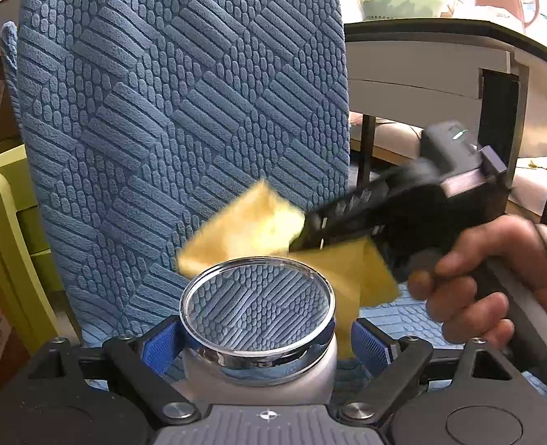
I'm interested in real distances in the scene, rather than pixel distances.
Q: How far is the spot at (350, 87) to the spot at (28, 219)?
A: 25.4 inches
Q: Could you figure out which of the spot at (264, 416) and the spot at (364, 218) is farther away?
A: the spot at (364, 218)
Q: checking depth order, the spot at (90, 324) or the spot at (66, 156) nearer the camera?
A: the spot at (66, 156)
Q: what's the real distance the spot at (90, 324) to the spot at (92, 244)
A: 3.4 inches
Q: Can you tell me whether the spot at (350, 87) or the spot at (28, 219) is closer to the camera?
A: the spot at (28, 219)
